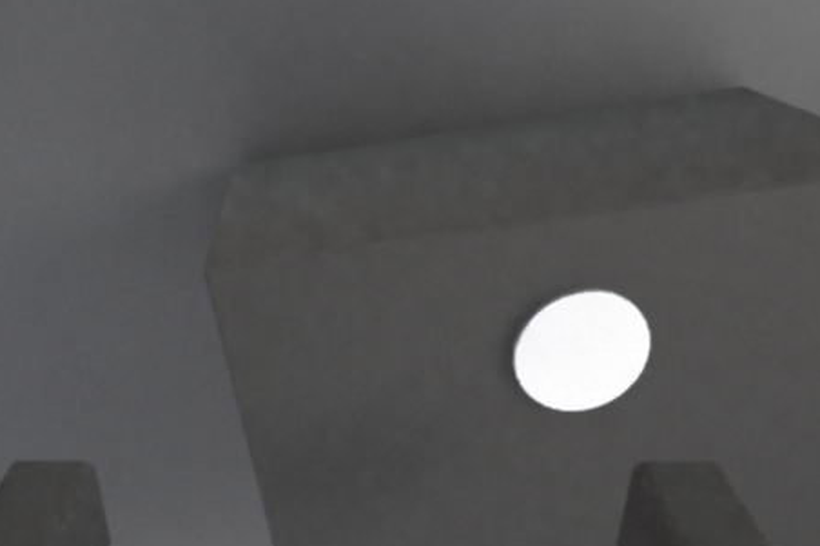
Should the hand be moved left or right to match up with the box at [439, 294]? The box at [439, 294] lies to the gripper's right.
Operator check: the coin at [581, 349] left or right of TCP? Compared with the jaws, the coin at [581, 349] is off to the right.
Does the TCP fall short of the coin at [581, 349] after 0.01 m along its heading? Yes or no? Yes
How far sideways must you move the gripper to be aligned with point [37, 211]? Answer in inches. Laterally, point [37, 211] lies away from the gripper tips by 2.9 in left.
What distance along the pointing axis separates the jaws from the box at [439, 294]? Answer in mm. For the fingertips to be even with the box at [439, 294], the arm must advance 26 mm.
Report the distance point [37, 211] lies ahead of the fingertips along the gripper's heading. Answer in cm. Moving straight along its axis, the tool tip reaches the level of point [37, 211] after 8.4 cm.
